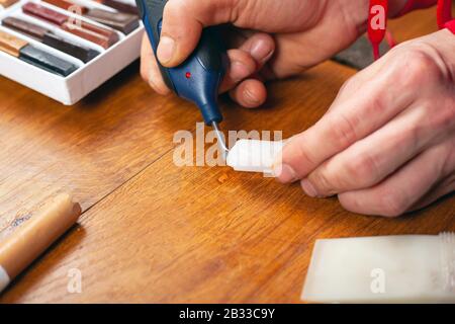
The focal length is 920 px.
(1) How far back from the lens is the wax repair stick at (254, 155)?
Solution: Roughly 21 inches
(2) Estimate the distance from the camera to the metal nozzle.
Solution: Roughly 22 inches
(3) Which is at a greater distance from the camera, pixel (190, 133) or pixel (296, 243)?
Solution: Pixel (190, 133)
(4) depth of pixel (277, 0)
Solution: Roughly 23 inches
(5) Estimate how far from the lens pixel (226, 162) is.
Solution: Roughly 22 inches
